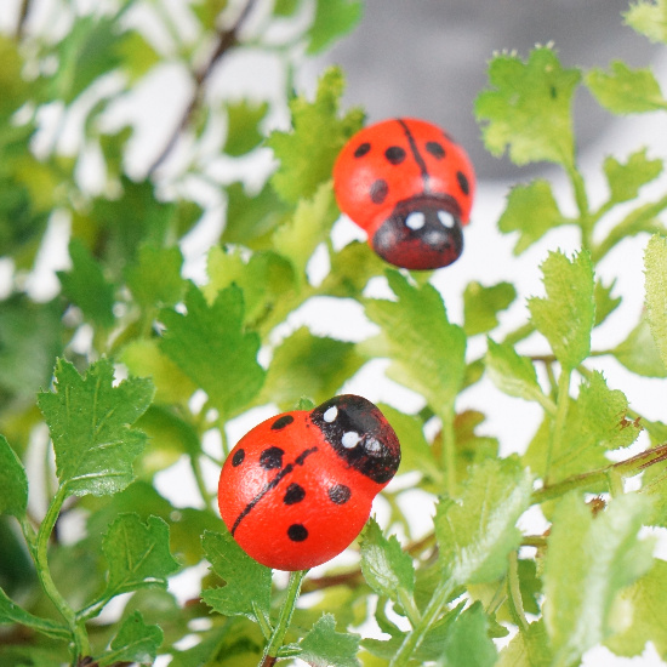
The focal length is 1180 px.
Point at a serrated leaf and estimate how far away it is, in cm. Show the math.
Position in the image: (418, 341)
Opposite edges: (387, 272), (451, 404)
Apparent size = sqrt((451 - 387)**2 + (404 - 272)**2) = 147 px
Physical size ~ 1.1 cm
Distance from the camera = focal length * physical size / apparent size = 1180 * 1.1 / 147 = 8.8 cm
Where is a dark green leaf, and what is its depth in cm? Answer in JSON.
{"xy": [215, 348], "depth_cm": 8.3}
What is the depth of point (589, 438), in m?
0.078
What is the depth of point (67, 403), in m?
0.072
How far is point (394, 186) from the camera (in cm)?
9.6
